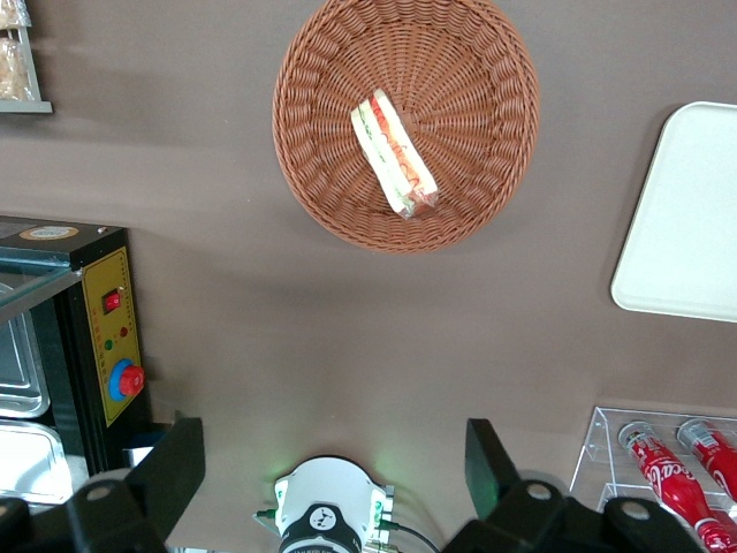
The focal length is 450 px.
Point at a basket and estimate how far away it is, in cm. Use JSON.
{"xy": [334, 173], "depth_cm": 56.0}
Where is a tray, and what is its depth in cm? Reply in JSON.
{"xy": [678, 220], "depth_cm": 56.3}
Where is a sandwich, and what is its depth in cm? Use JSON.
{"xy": [394, 156], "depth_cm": 47.2}
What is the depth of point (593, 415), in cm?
67.7
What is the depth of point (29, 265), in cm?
49.6
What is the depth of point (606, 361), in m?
0.644
